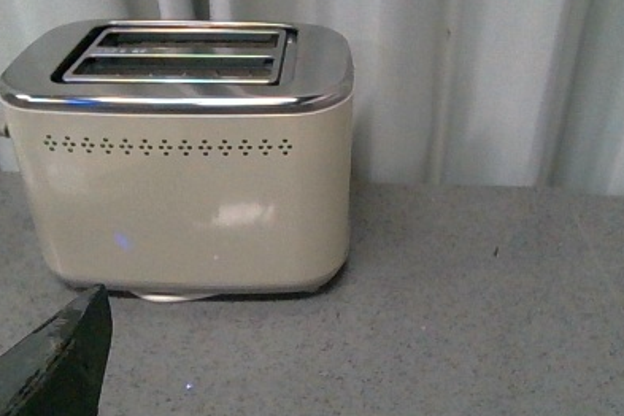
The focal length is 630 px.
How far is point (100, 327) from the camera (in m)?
0.094
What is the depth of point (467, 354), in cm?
45.6
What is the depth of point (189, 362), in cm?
45.3
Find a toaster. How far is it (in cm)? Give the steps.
Pixel: (183, 148)
Endpoints: (18, 160), (350, 160)
Apparent size = 350 - 18 = 332 px
Physical size ≈ 23.5 cm
Distance = focal length * physical size / apparent size = 630 * 23.5 / 332 = 44.6 cm
